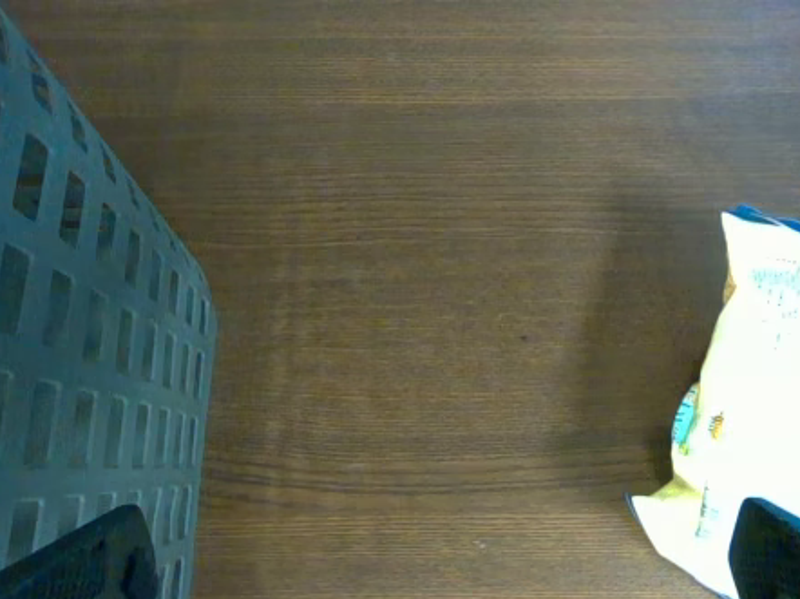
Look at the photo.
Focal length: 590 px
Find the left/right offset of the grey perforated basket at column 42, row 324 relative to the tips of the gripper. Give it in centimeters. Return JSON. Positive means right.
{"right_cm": -12.7}
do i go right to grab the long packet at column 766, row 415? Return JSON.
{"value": true}
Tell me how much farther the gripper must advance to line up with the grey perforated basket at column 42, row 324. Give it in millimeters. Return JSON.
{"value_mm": 95}
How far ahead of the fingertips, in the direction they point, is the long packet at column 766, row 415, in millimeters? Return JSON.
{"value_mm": 188}
